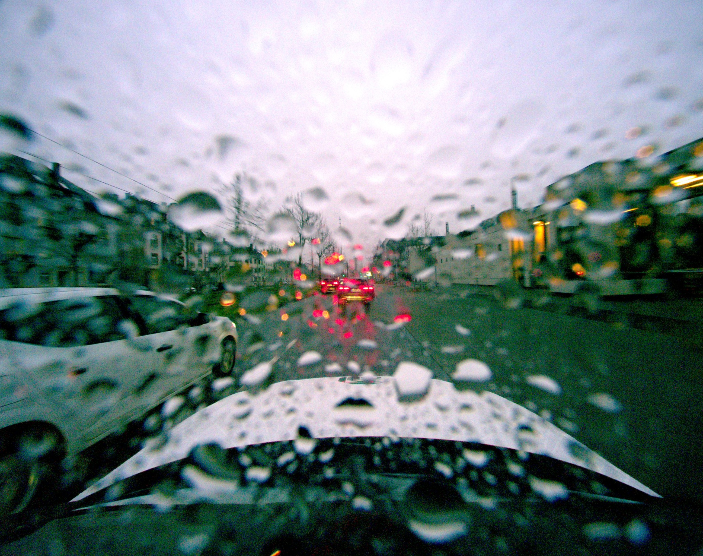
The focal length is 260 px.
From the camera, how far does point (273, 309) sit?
13.3 m

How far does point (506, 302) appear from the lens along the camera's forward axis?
1159cm

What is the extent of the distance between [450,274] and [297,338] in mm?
32471

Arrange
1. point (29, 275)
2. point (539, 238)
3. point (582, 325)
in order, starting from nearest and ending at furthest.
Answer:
point (29, 275), point (582, 325), point (539, 238)

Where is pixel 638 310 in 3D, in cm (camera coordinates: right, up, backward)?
(833, -99, -776)

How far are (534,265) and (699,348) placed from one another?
54.1ft

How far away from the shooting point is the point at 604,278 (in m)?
10.6

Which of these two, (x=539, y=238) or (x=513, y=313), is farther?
(x=539, y=238)

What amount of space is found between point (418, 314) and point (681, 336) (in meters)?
6.44

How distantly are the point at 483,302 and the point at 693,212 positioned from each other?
27.7 ft

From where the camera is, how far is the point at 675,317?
261 inches

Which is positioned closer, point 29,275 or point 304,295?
point 29,275

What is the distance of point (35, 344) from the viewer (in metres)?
1.82

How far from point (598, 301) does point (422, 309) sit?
6.56m

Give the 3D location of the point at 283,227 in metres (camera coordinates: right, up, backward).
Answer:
(-6.73, 4.45, -24.27)

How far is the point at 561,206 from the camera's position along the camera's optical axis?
12.7m

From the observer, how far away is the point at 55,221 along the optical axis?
14.5m

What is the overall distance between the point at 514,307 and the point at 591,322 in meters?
3.46

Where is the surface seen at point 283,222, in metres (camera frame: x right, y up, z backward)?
(-7.06, 5.21, -25.55)

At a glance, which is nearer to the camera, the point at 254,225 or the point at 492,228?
the point at 254,225

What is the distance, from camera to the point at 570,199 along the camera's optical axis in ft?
40.0

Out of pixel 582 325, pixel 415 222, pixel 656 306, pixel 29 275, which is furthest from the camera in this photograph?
pixel 415 222

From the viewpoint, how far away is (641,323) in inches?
245
